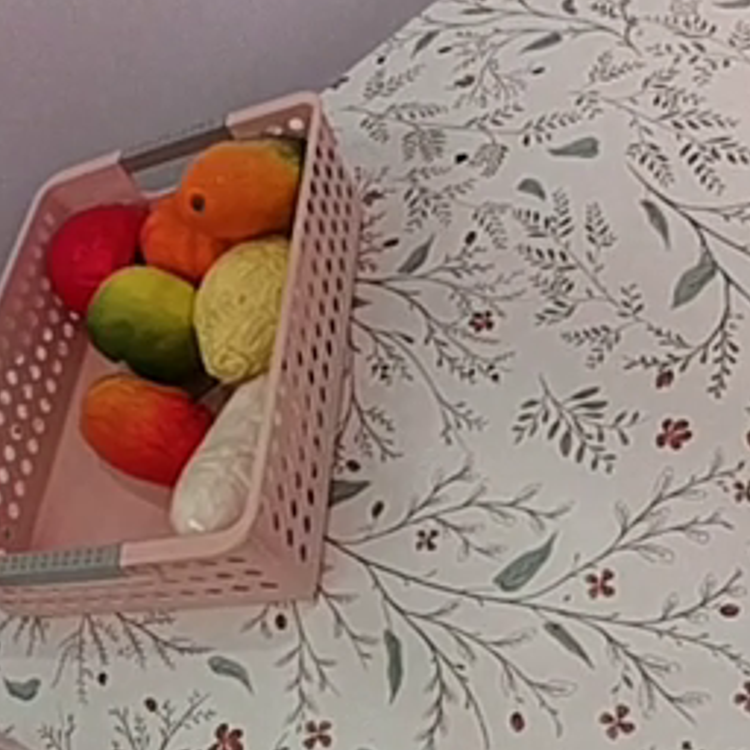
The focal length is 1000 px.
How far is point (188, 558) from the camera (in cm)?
41.6
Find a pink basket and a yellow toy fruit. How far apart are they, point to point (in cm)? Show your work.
Pink basket: pixel (36, 520), depth ≈ 57.7 cm
Yellow toy fruit: pixel (244, 291), depth ≈ 50.7 cm
Gap in the image plane ≈ 17.8 cm
Depth gap = 57.7 − 50.7 = 7.0 cm
Distance = √(gap in the image plane² + depth gap²) = √(17.8² + 7.0²) = 19.1 cm
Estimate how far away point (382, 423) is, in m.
0.513
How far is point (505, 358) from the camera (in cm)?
50.0
